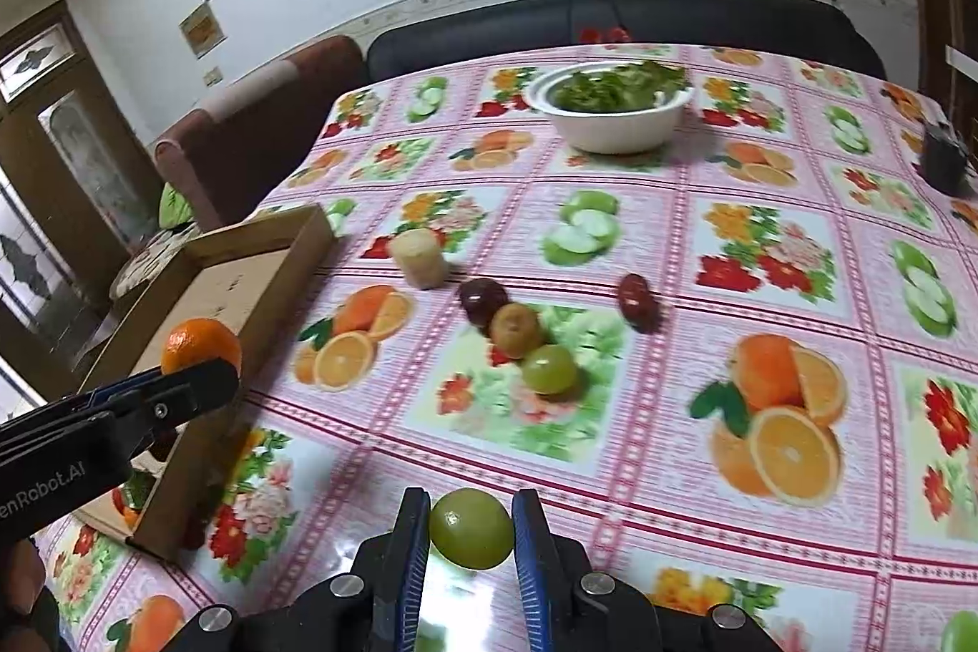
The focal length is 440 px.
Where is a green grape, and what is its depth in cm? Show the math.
Position in the image: (469, 523)
Endpoints: (471, 488), (471, 569)
Size in the image = 569 − 488 = 81 px
Real size ≈ 2.2 cm
Distance = focal length × real size / size in the image = 440 × 2.2 / 81 = 12.0 cm
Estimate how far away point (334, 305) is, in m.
0.30
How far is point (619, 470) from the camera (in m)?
0.17
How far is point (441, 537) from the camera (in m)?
0.11
